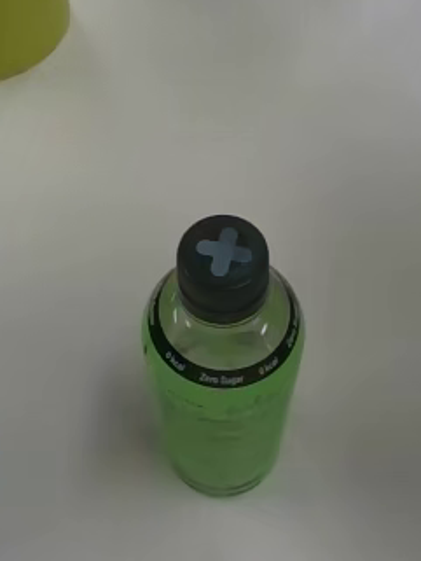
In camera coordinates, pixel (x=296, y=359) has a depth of 0.260 m.
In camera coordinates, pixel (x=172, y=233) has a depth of 0.469 m.
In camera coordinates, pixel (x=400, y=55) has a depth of 0.554 m.
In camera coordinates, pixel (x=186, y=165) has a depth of 0.500 m.
